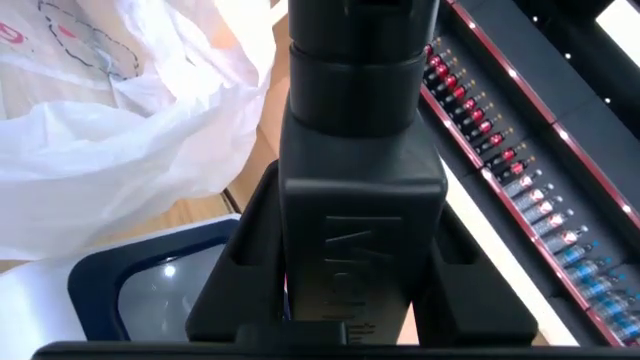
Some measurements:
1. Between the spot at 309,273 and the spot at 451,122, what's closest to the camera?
The spot at 309,273.
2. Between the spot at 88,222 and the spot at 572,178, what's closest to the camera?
The spot at 88,222.
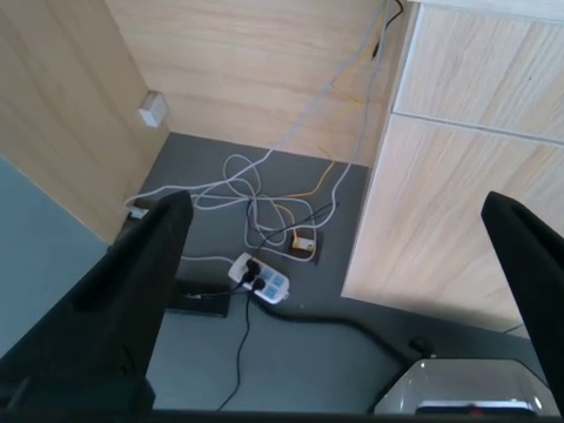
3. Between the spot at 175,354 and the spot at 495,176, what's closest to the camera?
The spot at 495,176.
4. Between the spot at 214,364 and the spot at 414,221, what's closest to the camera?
The spot at 414,221.
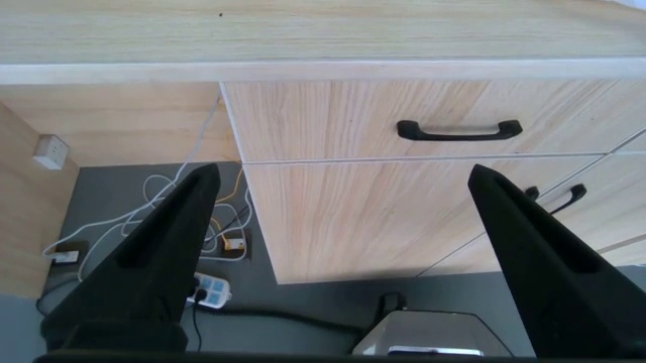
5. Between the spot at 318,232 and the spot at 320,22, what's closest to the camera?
The spot at 320,22.
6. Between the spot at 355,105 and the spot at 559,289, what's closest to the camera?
The spot at 559,289.
